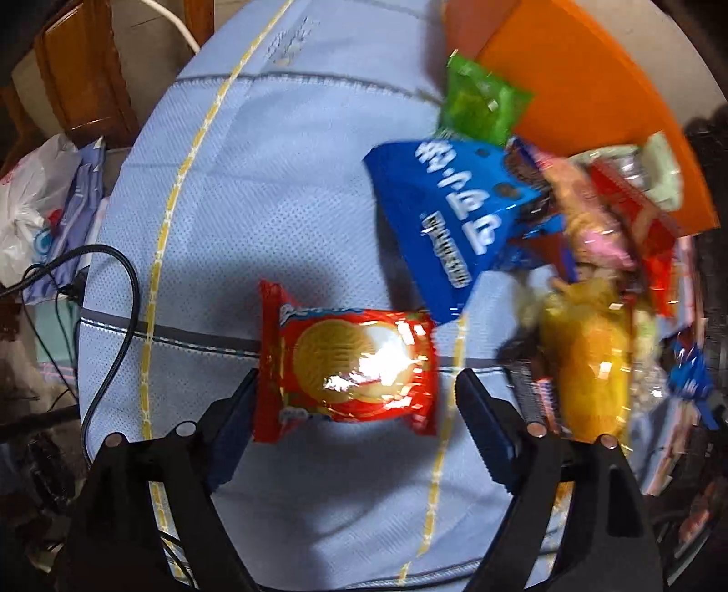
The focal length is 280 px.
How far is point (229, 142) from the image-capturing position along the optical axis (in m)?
0.122

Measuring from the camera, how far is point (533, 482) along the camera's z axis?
5.0 centimetres

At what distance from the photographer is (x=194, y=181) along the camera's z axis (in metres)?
0.117

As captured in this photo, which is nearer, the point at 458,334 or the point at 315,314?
the point at 315,314

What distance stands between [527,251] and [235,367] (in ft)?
0.478

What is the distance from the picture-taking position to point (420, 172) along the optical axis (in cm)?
11.0

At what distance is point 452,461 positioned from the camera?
130 mm

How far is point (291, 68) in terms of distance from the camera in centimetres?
13.2

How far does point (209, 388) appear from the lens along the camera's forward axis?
111mm

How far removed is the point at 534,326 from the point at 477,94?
13.7 centimetres

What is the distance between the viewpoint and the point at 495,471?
0.228ft

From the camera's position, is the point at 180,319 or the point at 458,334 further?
the point at 458,334

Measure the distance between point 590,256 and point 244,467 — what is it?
205 millimetres

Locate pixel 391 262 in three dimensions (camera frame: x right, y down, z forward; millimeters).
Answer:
(14, -18, 132)

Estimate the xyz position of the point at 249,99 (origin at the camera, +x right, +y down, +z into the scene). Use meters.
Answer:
(-0.067, -0.121, 0.126)

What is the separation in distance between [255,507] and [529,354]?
16.5 centimetres

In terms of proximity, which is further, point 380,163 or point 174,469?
point 380,163

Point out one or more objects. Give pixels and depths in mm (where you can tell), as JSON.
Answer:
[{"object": "red packet", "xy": [350, 364], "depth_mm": 98}, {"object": "black cable", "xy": [136, 296]}, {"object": "blue cloth", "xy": [273, 182], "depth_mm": 125}, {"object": "orange box", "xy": [568, 91]}, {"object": "blue bag", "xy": [437, 214], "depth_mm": 104}]
